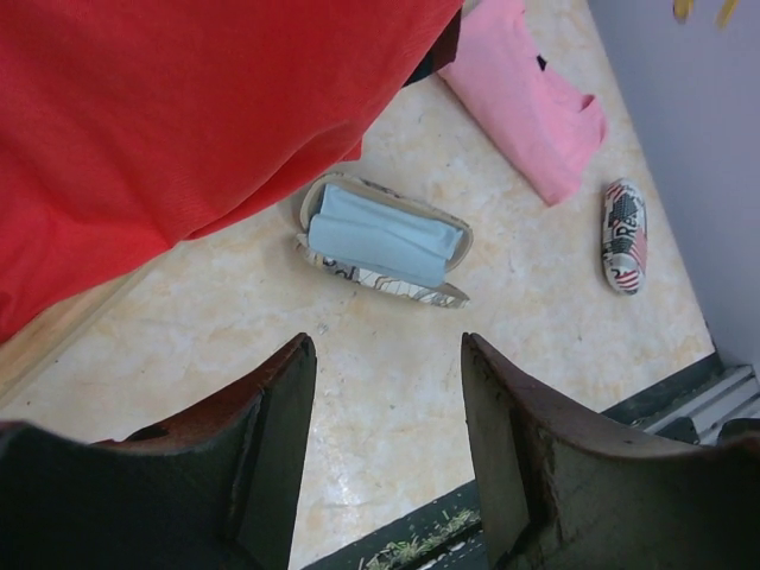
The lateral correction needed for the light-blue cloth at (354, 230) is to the left.
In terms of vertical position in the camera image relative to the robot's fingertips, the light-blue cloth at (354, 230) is further up.
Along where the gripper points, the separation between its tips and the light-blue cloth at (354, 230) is 21.0 cm.
